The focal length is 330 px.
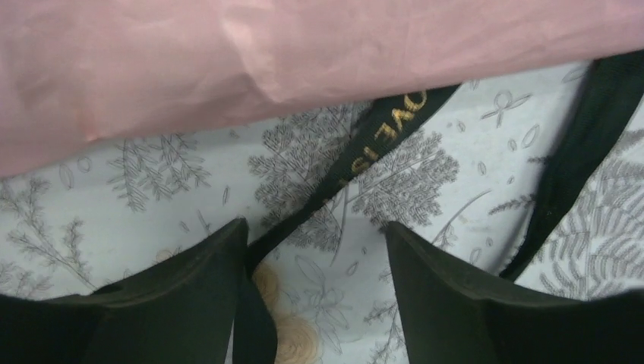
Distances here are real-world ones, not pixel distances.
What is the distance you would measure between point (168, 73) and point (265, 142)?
0.170 ft

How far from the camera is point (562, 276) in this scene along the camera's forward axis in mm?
159

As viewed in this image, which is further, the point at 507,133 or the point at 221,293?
the point at 507,133

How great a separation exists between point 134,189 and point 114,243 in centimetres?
3.2

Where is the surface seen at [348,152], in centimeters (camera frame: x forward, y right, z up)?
(13.5, 1.0, 1.4)

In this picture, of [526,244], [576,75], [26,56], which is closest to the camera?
[26,56]

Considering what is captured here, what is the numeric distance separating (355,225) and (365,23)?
0.088 m

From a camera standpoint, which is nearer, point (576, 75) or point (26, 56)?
point (26, 56)

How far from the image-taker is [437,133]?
0.456ft

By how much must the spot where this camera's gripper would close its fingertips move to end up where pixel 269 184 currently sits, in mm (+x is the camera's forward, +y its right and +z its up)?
(-2, -22, 19)

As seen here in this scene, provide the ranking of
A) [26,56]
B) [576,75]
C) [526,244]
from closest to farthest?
[26,56]
[576,75]
[526,244]

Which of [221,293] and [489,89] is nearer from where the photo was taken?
[221,293]

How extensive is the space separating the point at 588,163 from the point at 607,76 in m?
0.035

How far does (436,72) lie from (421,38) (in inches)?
0.46

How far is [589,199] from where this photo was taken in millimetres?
147

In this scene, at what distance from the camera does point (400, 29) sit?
0.310ft

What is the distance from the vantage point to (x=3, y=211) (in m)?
0.153

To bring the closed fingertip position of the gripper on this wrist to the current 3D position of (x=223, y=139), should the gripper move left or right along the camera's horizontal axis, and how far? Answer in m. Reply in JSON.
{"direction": "left", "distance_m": 0.041}

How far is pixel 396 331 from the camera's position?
0.559 ft

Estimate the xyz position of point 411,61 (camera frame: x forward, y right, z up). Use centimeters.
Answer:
(9.9, 2.7, 3.8)

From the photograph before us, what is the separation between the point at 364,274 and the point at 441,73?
99mm

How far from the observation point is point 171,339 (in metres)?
0.074

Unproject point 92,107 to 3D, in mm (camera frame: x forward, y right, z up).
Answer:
(102, -73, 25)

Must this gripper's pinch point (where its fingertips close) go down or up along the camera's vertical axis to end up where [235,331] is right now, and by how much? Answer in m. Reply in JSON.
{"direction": "down", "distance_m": 0.056}

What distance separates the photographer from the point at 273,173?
0.477ft

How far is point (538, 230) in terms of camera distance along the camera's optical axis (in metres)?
0.149

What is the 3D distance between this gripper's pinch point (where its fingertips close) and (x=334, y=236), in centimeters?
1.0
